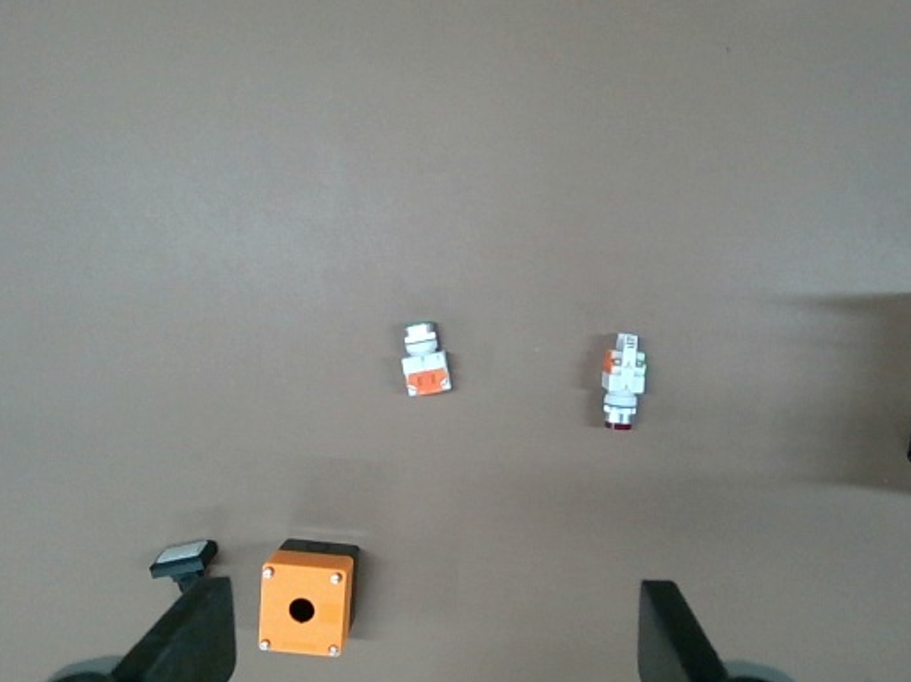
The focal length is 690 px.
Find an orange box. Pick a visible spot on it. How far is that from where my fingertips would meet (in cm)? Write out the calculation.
Where the fingertips would meet: at (436, 619), depth ≈ 16.4 cm
Orange box: at (309, 574), depth ≈ 58.2 cm
Ahead = object depth - fingertip depth = 58.2 - 16.4 = 41.8 cm
Right of the fingertips ≈ -13.4 cm
Down from the fingertips ≈ 12.0 cm
Distance = √(ahead² + right² + down²) = √(41.8² + (-13.4)² + 12.0²) = 45.5 cm
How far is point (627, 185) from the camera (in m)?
0.613
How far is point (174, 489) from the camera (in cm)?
63.8
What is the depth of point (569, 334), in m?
0.624
